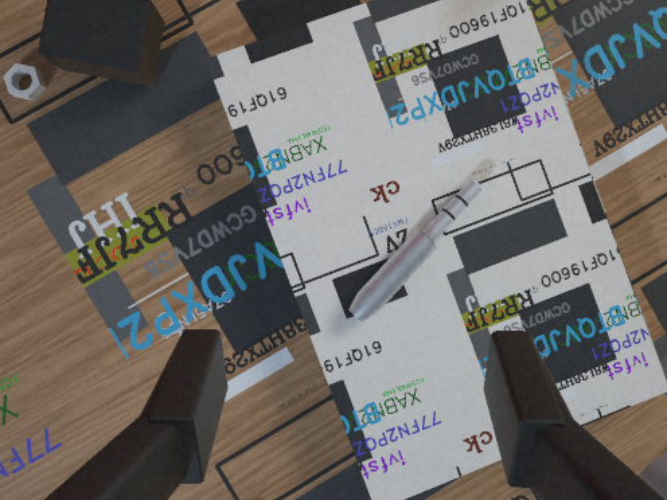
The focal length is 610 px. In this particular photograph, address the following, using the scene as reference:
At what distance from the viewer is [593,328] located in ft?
0.82

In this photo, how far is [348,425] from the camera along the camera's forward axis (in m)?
0.25

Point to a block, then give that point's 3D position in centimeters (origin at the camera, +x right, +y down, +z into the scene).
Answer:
(101, 34), at (-8.8, -8.2, 22.7)

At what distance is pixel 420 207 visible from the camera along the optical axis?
0.24 meters

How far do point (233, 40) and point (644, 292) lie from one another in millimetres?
213

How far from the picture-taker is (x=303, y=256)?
24.2cm

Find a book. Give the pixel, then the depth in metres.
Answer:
[385, 167], 0.243 metres

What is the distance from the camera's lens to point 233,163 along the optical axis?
0.26 meters

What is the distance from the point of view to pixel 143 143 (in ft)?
0.84

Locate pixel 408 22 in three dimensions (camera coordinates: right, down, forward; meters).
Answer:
(0.030, -0.092, 0.241)

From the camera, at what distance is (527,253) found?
24.7cm

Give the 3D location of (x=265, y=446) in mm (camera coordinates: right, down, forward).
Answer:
(-29, 84, 264)

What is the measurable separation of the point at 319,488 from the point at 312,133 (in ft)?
0.50

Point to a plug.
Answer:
(409, 257)

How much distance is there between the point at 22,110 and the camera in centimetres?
25.3

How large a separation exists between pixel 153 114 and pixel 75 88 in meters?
0.03

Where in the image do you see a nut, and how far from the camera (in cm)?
(15, 78), 24.9 cm
